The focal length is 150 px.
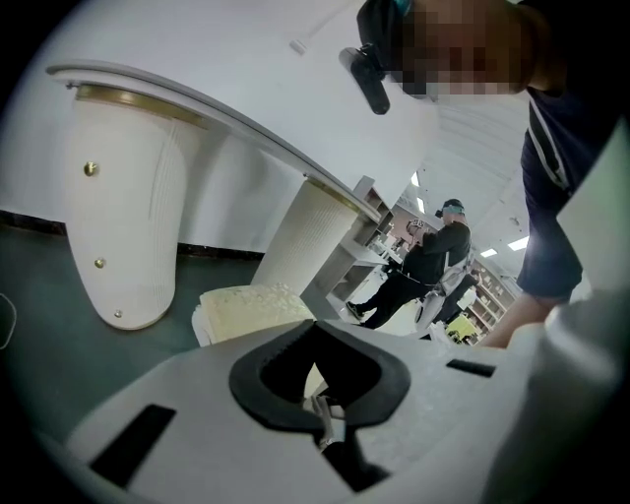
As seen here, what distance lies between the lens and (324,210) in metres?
0.57

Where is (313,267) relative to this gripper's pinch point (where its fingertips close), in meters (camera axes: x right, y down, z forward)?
(-0.023, 0.033, 0.609)

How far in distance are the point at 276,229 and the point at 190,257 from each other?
2.096 ft

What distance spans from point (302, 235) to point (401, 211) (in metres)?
5.64

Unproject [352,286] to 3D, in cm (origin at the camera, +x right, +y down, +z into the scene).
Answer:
(48.2, 49.7, 191.0)

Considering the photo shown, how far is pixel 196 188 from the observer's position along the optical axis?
2.054 ft

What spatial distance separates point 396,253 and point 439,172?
2.36m

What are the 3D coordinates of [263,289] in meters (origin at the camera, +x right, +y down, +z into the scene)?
(-0.141, 0.108, 0.376)

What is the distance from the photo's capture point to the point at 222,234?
0.88 metres

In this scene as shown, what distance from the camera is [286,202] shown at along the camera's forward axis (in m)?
1.03

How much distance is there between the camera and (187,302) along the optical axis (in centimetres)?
59.2

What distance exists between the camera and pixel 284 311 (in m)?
0.36

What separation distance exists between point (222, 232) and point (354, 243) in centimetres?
136.9

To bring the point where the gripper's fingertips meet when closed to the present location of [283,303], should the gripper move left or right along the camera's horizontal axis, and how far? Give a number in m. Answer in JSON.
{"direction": "left", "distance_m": 0.097}

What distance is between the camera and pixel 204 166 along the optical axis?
1.930ft

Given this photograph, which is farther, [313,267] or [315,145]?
[315,145]

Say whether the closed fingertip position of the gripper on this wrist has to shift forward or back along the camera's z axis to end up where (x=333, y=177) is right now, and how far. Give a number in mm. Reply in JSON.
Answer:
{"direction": "forward", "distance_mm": 272}

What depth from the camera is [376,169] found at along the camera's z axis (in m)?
1.30

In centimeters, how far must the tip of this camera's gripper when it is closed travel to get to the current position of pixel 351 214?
54.9

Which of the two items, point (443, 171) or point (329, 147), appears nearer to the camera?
point (329, 147)

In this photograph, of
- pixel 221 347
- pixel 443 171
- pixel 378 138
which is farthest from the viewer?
pixel 443 171

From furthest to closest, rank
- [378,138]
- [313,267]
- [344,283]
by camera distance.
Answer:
[344,283] > [378,138] > [313,267]

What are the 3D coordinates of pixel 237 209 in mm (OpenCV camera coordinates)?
(-490, -252, 848)

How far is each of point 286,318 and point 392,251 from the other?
13.471 feet

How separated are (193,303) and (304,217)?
712 millimetres

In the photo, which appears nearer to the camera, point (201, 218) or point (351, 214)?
point (351, 214)

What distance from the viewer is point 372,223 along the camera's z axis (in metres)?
1.77
